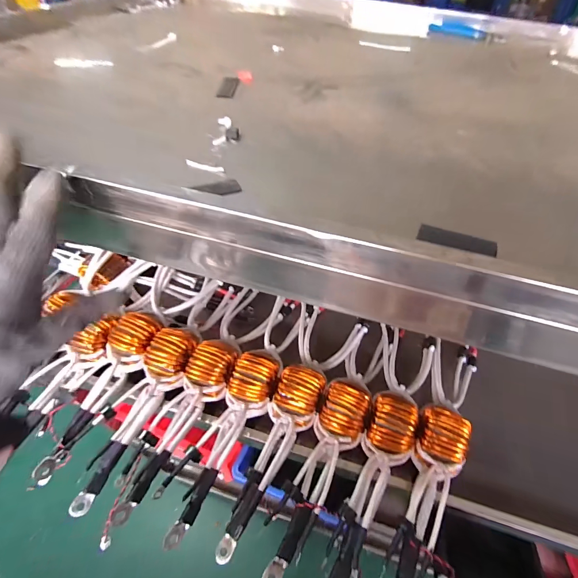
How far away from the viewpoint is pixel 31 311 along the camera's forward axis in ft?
0.75

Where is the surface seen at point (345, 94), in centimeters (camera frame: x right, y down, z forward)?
(6.7, -22.0, 37.3)

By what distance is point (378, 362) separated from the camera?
1.753 ft

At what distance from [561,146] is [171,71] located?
422 millimetres

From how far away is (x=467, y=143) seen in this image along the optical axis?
29.2 cm

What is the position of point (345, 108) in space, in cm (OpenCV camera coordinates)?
(6.3, -18.9, 34.5)

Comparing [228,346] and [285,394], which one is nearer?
[285,394]

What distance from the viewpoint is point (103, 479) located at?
0.47 m

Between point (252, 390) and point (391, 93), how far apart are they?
427 millimetres

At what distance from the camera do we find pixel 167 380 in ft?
1.65

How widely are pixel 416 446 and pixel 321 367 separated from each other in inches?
6.84

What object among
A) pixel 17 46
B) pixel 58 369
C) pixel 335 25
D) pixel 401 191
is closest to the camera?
pixel 401 191

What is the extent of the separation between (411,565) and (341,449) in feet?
0.49

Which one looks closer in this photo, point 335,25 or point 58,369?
point 58,369

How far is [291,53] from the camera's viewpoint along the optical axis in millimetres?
488

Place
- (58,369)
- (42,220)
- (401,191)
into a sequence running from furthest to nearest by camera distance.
(58,369)
(401,191)
(42,220)

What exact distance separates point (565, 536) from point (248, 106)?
688mm

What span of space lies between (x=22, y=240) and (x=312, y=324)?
0.43m

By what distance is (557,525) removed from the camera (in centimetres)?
46.6

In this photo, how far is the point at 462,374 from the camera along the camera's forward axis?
53.1cm

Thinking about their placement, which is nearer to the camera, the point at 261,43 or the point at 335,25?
the point at 261,43

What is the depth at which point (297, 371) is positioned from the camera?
48.1 centimetres

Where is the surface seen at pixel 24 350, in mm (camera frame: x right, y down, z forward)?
(-170, 41, 228)
